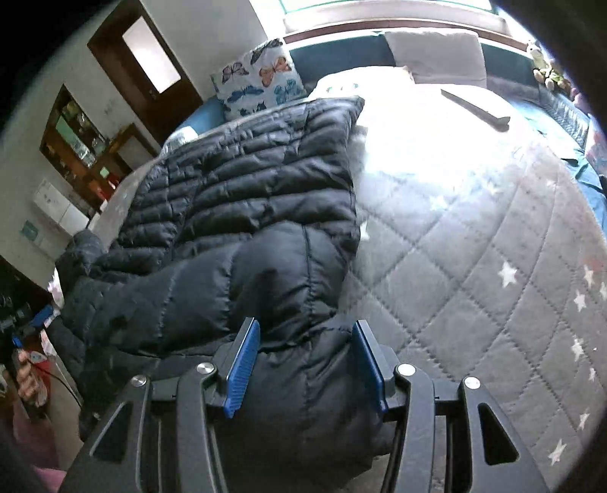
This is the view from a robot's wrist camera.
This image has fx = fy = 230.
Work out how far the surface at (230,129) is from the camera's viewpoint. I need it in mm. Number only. 374
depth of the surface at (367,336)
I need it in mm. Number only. 100
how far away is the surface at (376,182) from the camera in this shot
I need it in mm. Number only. 224
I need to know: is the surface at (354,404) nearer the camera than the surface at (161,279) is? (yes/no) yes
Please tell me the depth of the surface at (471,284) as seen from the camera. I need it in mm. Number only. 146
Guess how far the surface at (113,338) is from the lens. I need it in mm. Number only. 134
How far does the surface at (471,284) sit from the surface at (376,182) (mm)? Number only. 138
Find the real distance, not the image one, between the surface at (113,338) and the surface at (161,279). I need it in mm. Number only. 72
